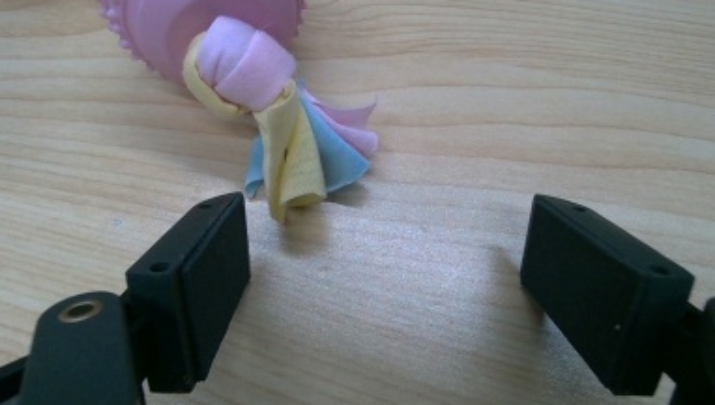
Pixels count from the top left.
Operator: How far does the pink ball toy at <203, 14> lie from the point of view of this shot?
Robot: About 95 mm from the camera.
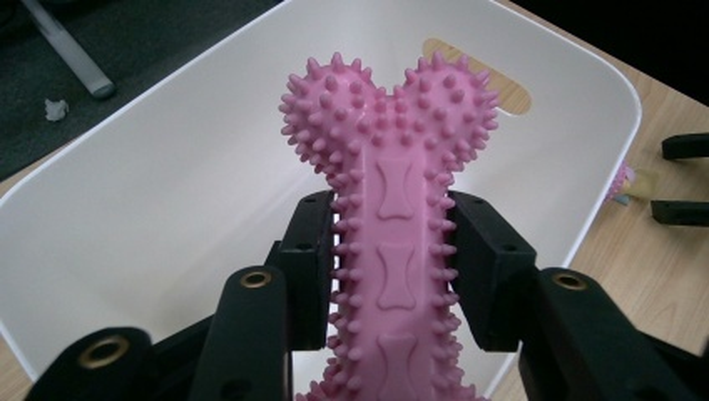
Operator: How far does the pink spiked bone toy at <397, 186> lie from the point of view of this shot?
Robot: About 81 mm from the camera.
